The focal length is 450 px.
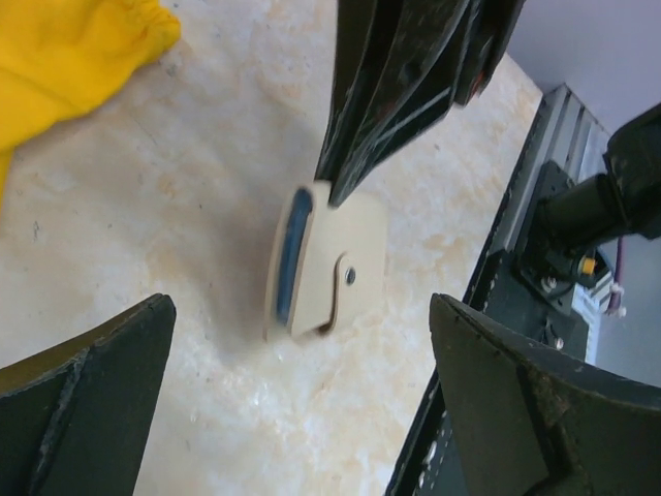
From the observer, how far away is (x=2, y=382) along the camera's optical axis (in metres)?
0.073

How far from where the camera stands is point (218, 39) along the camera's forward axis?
0.319 m

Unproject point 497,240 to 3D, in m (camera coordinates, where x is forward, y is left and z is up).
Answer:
(0.417, -0.151, 0.007)

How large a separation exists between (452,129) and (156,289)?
1.110ft

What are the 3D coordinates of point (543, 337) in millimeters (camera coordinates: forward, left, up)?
(384, -177, -75)

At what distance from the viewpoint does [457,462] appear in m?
0.287

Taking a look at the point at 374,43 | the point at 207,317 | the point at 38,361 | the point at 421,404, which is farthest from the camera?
the point at 421,404

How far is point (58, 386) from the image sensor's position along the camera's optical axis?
76mm

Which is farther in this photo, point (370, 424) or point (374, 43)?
point (370, 424)

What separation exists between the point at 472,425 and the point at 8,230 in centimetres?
20.8

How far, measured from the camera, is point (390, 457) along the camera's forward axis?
26.4 cm

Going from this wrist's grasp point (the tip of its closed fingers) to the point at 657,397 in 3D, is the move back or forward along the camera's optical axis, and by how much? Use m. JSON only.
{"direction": "back", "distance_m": 0.077}

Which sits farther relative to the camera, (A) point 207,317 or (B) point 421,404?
(B) point 421,404

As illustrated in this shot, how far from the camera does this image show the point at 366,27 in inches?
7.01

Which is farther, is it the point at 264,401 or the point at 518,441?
the point at 264,401

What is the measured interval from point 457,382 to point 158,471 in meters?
0.144

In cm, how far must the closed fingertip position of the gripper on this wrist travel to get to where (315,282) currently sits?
7.1

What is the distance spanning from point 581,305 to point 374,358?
0.865 feet

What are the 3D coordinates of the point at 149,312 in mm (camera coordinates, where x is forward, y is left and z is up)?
(123, 51, -18)

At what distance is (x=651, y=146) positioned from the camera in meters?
0.361

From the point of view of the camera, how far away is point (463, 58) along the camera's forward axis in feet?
0.633

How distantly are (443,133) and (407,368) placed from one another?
0.242 meters

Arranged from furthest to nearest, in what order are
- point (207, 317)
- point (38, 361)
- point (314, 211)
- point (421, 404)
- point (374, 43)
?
point (421, 404)
point (207, 317)
point (314, 211)
point (374, 43)
point (38, 361)

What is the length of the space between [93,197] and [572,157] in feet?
1.840

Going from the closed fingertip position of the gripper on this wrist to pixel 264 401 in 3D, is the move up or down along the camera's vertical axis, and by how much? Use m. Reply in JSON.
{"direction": "down", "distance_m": 0.062}

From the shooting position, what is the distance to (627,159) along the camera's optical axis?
14.91 inches

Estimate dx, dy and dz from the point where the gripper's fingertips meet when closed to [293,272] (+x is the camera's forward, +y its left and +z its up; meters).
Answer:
(0.061, 0.007, 0.008)
